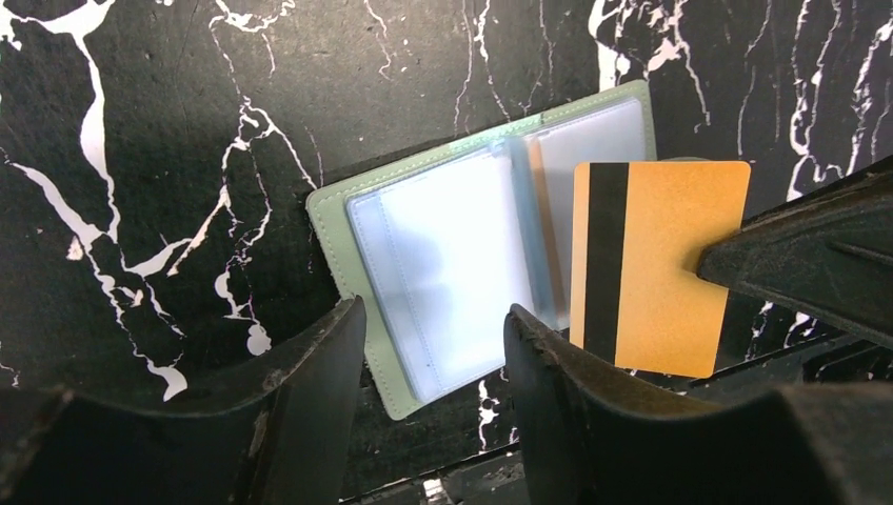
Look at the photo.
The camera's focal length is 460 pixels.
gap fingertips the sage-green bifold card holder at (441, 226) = 4.0 cm
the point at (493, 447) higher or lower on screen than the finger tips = lower
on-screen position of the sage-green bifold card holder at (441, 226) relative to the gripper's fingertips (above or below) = above
